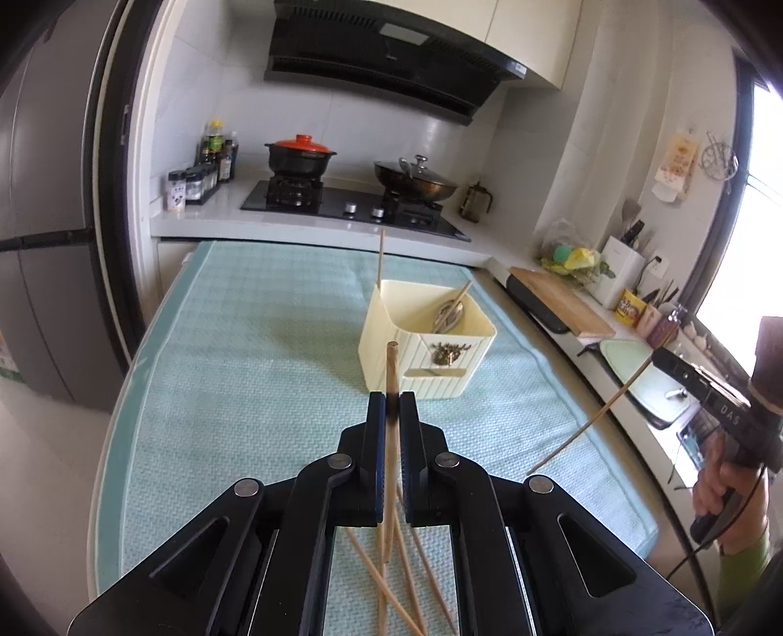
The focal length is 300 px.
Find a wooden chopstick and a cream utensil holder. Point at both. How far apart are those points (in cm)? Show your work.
Wooden chopstick: at (357, 546), depth ≈ 23.8 cm
Cream utensil holder: at (436, 365), depth ≈ 39.7 cm
Difference in the image plane ≈ 18.9 cm
Depth difference = 39.7 - 23.8 = 15.9 cm
Distance = √(difference in the image plane² + depth difference²) = √(18.9² + 15.9²) = 24.7 cm
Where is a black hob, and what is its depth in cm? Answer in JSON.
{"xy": [420, 217], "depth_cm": 103.9}
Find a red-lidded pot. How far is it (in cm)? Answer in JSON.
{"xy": [297, 157], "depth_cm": 81.9}
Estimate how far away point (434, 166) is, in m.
1.27
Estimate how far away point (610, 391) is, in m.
0.51
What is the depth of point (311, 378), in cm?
42.1
